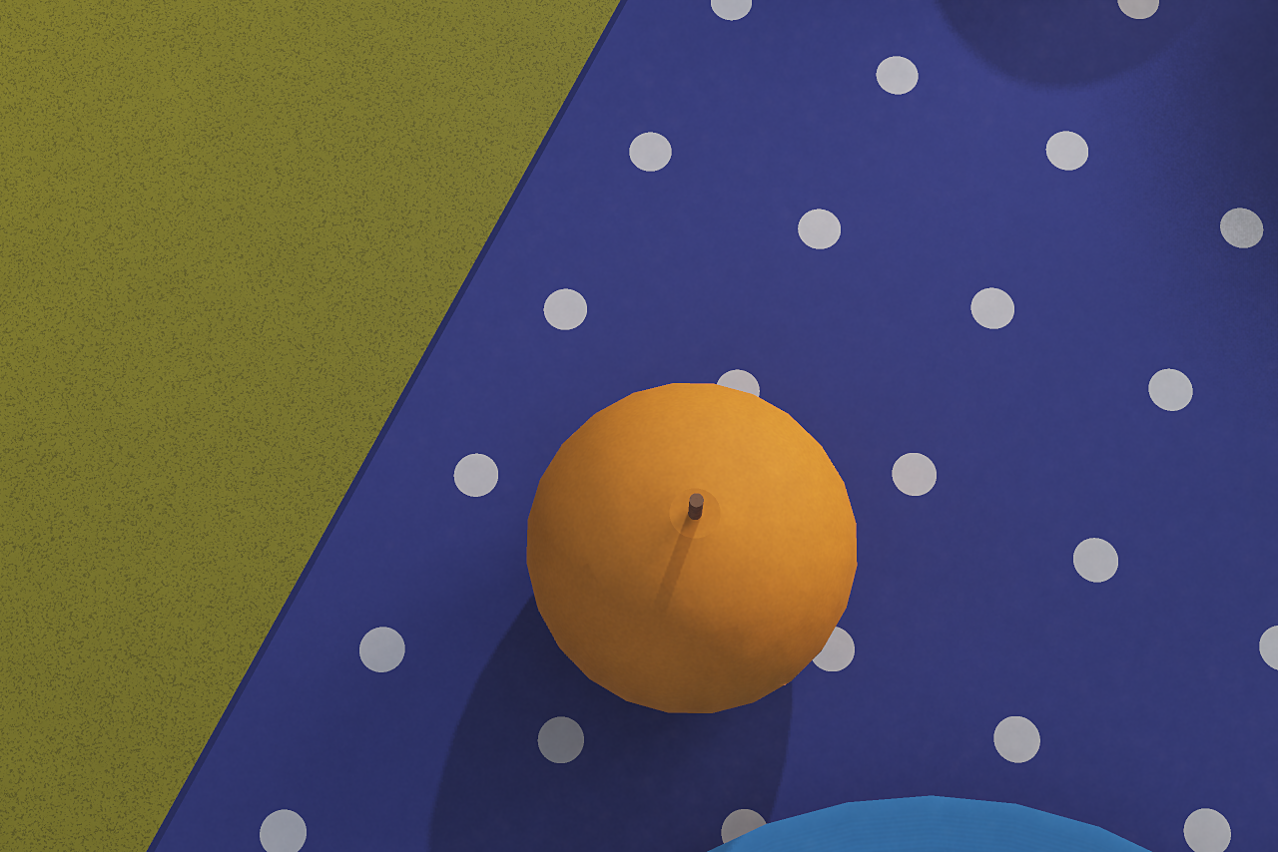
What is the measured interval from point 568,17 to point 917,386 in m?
1.03

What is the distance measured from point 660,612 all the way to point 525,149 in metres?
1.05

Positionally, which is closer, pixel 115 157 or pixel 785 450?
pixel 785 450

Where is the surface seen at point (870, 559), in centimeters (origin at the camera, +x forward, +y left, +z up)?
(38.3, -4.9, -2.8)

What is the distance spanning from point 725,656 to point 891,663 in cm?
6.1

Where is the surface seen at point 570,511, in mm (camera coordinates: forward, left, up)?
(334, 13, -16)

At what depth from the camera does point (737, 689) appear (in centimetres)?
33.6

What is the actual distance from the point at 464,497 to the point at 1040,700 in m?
0.13

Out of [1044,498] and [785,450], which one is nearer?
[785,450]

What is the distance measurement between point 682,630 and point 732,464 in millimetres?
31

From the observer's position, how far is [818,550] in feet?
1.09

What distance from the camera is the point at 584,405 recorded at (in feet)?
1.29

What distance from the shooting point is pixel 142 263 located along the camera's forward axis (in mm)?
1322

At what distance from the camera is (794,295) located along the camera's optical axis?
1.309 feet

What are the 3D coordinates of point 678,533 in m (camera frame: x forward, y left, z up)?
(0.325, -0.007, -0.019)

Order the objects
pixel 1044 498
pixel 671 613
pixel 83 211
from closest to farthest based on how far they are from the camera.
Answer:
pixel 671 613, pixel 1044 498, pixel 83 211

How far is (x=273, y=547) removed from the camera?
126.5cm

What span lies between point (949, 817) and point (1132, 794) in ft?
0.14

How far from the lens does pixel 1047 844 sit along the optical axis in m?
0.35

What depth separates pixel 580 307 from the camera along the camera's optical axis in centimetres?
39.8

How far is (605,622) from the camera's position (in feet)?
1.08

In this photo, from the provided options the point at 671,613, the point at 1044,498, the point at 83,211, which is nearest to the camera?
the point at 671,613

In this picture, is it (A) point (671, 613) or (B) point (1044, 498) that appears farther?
(B) point (1044, 498)
